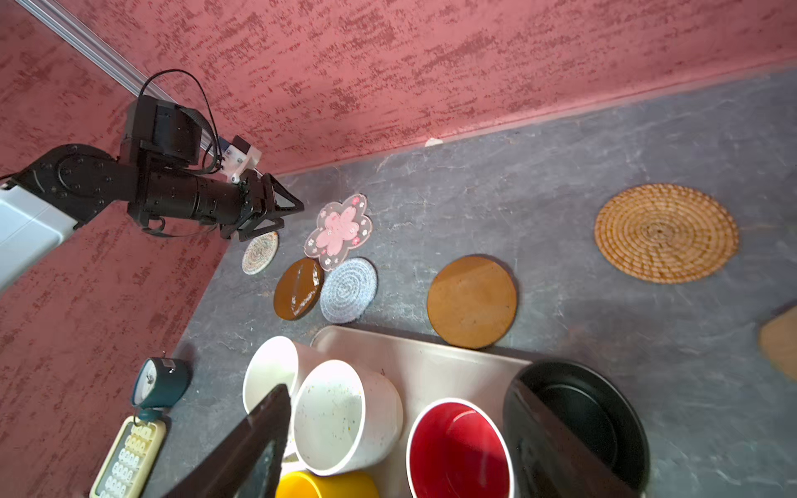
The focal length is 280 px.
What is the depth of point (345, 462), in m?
0.241
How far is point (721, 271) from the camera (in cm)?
25.4
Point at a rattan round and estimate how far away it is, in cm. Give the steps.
Pixel: (666, 233)
Edges: (666, 184), (666, 283)
Size in pixels = 283 − 184 = 99 px
Actual size ≈ 10.6 cm
Distance from the camera = focal length × actual size ÷ size in pixels = 280 × 10.6 ÷ 99 = 30.0 cm
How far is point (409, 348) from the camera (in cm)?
35.9
